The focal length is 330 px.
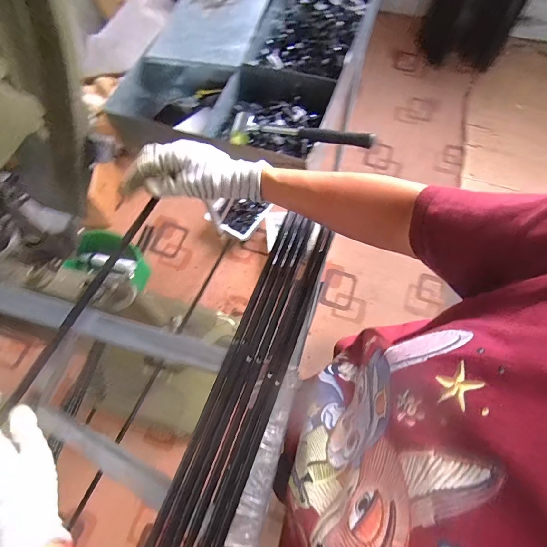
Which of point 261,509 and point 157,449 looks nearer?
point 261,509

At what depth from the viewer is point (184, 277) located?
4.992 feet

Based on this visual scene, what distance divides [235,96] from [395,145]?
1.407 meters

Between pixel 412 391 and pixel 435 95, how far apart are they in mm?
2358

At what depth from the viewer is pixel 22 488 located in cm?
28.7

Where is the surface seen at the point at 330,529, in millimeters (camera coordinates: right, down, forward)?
(36, 164, 205)

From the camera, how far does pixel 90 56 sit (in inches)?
66.32

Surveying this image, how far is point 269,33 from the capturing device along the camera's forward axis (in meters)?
0.799

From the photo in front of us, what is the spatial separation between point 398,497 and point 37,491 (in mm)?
307

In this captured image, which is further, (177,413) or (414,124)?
(414,124)

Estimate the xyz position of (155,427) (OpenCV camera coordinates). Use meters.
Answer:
(-0.462, 0.607, 1.286)

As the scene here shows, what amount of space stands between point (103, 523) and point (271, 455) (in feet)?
3.648

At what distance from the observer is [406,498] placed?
0.172 meters

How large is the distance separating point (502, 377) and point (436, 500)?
71 mm

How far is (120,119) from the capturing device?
0.643 m

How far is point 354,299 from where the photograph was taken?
1436mm

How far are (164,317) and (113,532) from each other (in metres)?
0.707

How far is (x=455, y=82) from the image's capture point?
2114 mm

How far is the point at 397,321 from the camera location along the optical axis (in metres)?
1.395

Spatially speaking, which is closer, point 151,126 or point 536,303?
point 536,303

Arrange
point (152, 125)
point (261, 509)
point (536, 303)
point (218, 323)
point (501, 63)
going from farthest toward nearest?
point (501, 63), point (218, 323), point (152, 125), point (261, 509), point (536, 303)

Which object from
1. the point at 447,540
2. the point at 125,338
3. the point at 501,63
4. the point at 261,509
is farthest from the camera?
the point at 501,63

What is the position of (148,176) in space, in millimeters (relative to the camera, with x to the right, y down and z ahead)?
(-140, -109, 381)
